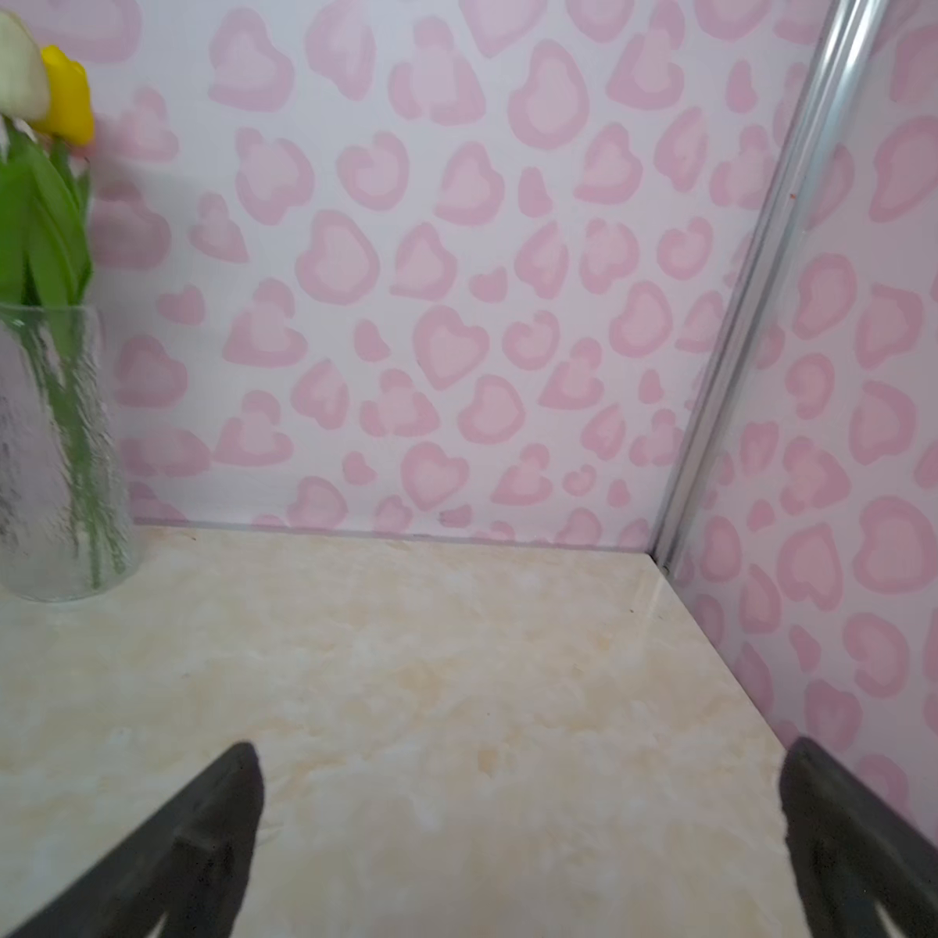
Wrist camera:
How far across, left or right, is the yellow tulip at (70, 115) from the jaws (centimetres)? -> Roughly 24.7 cm left for the yellow tulip at (70, 115).
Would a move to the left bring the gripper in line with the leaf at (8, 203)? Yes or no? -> yes
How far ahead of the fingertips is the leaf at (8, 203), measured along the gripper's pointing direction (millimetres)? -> Close to 247 mm.
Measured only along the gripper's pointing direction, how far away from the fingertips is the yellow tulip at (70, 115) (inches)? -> Still 11.4 in.
